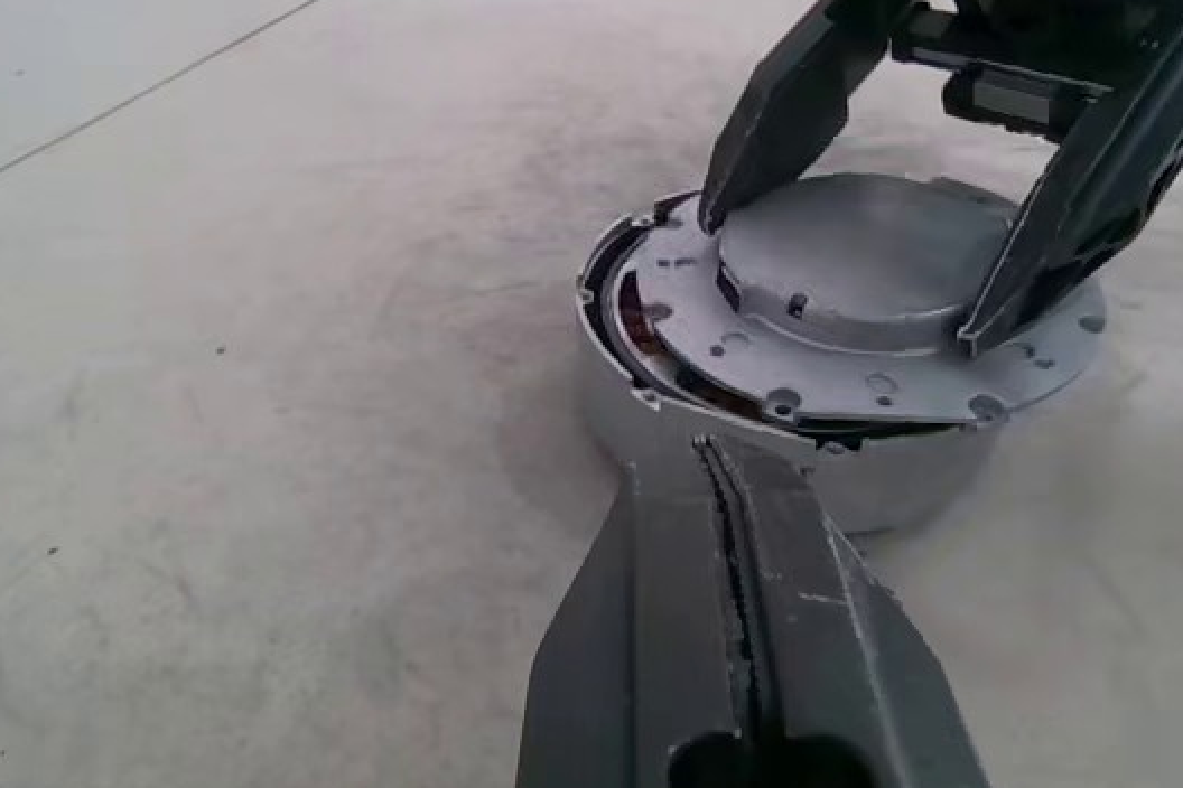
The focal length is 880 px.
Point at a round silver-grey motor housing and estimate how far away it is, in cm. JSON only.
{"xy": [794, 332], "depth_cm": 16.8}
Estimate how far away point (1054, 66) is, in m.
0.188
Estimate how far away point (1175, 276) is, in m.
0.242
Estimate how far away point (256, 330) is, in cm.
20.9
